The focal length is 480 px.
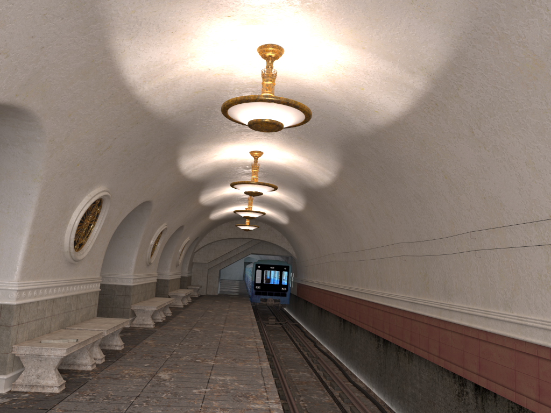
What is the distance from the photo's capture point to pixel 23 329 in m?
5.75

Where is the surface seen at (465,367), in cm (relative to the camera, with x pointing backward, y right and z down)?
(-629, 250, 212)

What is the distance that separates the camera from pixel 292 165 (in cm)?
1073

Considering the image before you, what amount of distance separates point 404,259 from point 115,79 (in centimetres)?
586

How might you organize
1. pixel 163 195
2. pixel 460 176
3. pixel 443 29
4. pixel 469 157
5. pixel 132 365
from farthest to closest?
pixel 163 195, pixel 132 365, pixel 460 176, pixel 469 157, pixel 443 29

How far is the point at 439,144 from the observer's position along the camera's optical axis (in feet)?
18.6

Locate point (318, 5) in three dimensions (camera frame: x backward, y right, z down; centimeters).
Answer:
(-442, 40, -186)

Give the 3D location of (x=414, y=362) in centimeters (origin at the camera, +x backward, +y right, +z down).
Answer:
(-832, 243, 273)

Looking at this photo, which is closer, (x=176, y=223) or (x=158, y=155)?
(x=158, y=155)

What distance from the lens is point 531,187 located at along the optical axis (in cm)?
458

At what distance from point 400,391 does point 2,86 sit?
813cm

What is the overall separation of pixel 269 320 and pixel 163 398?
1879 centimetres

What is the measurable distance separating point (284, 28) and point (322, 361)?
10175 mm

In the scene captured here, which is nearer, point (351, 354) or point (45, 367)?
point (45, 367)

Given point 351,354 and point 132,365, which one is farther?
point 351,354

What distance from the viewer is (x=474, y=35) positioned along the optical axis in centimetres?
391

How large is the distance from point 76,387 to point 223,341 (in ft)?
14.7

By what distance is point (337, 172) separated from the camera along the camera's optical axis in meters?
9.51

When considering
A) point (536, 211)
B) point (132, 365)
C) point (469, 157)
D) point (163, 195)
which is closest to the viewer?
point (536, 211)

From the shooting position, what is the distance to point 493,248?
5576 millimetres

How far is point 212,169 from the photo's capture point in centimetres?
1124

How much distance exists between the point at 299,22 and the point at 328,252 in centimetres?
1145

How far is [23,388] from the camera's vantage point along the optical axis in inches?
214
